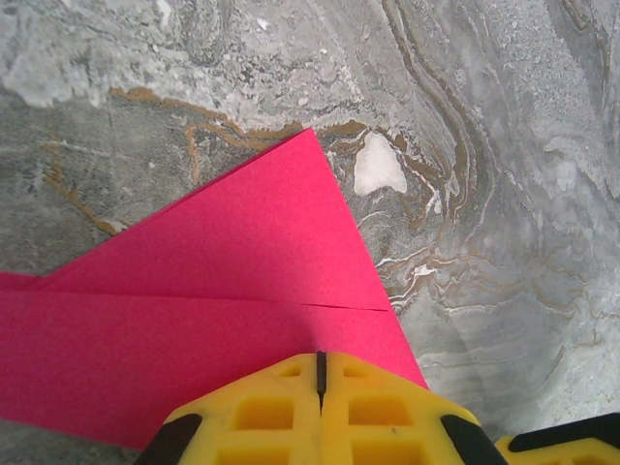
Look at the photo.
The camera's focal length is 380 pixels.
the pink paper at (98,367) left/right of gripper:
Left.
